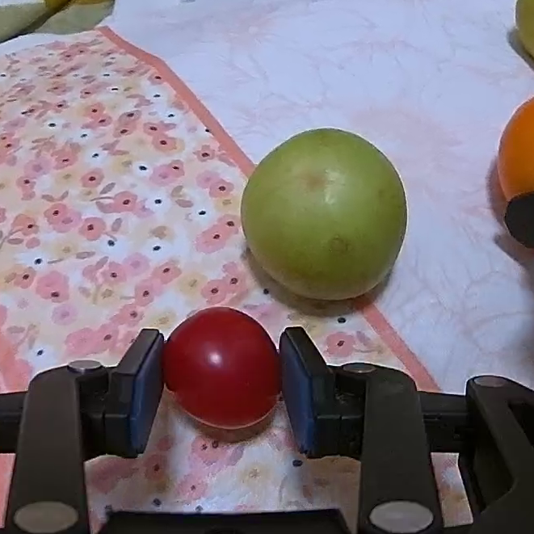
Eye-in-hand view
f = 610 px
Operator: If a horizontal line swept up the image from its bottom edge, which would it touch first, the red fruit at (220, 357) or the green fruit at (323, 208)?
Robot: the red fruit
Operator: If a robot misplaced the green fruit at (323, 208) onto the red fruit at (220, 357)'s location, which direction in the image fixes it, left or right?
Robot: right
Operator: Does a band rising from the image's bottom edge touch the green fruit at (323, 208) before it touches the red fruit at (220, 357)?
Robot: no
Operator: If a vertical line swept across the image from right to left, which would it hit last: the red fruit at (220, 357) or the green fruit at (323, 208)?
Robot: the red fruit
